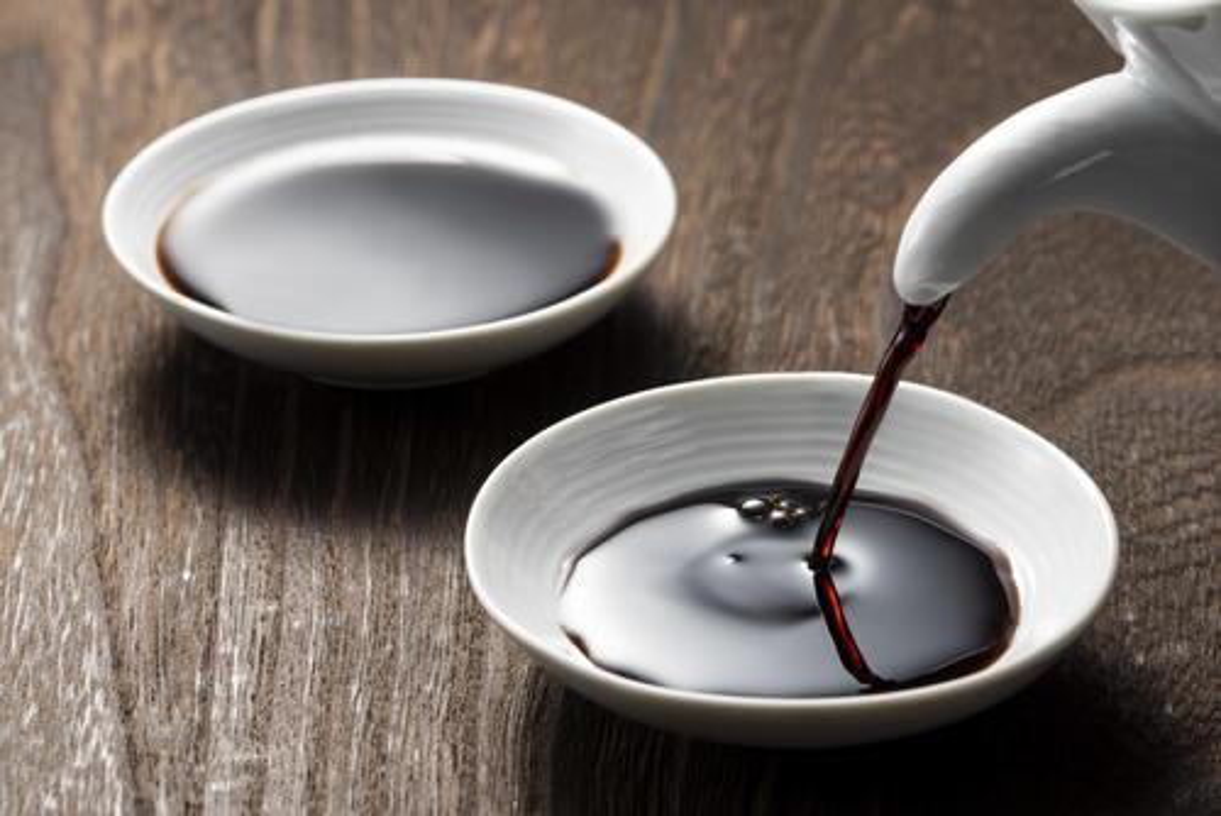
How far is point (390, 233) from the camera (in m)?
0.600
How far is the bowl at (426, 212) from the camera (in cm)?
61.1
